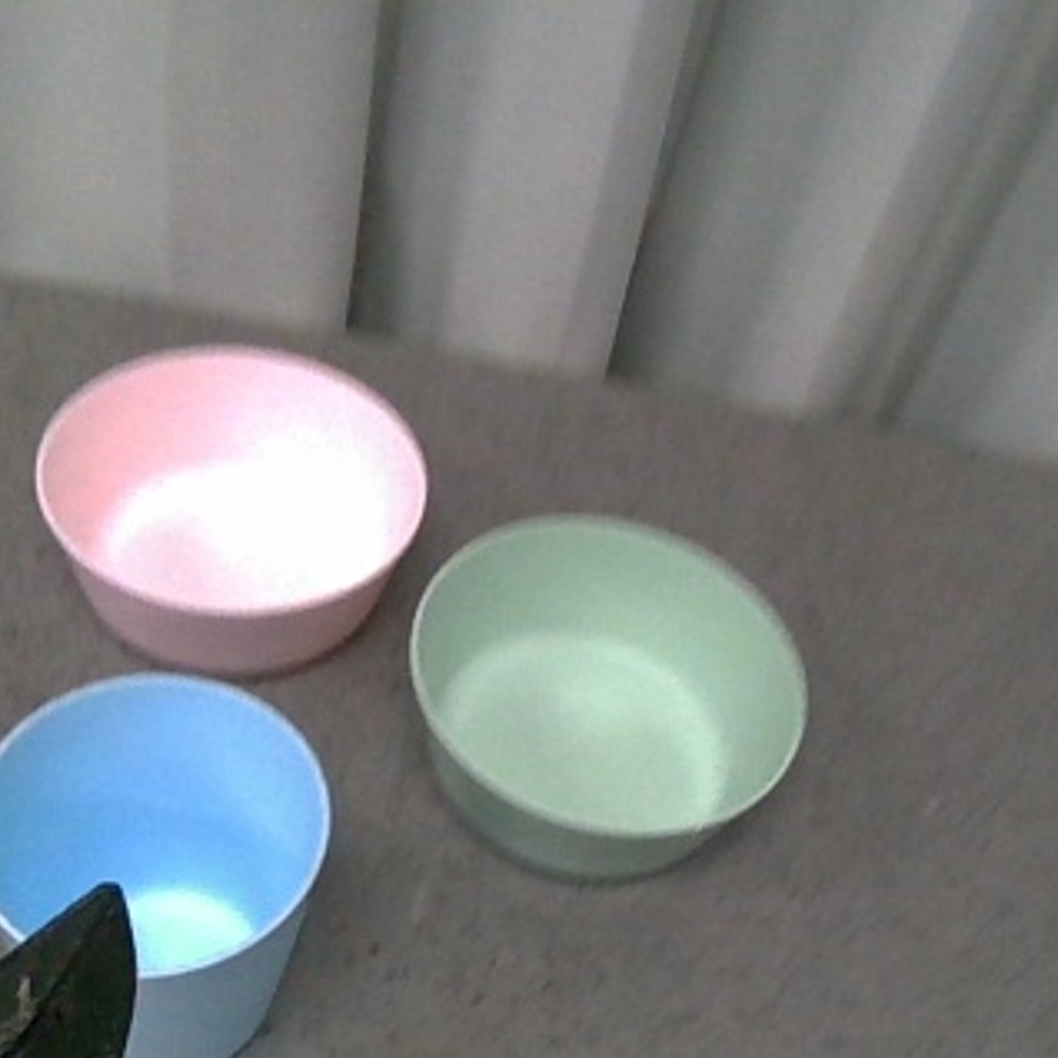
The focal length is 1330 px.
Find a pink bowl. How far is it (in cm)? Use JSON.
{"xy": [231, 494], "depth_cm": 46.3}
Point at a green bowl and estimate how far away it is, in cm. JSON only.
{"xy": [607, 683], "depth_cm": 43.8}
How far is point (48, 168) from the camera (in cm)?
50.7
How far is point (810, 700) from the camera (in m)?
0.459
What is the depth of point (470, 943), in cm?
36.9
